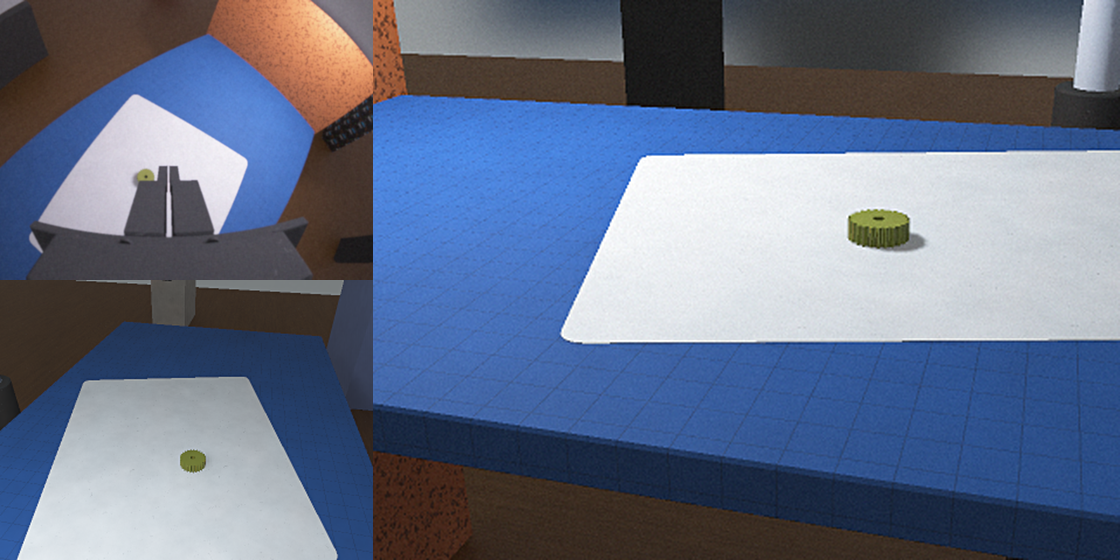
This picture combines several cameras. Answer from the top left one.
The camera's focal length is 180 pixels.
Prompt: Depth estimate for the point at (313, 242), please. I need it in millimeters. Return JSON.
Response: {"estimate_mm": 1221}

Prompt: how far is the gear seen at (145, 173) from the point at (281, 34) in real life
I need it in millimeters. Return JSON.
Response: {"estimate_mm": 706}

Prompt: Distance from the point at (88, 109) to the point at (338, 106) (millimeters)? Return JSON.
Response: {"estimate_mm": 932}

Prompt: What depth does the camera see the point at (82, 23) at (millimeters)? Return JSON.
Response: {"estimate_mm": 1578}

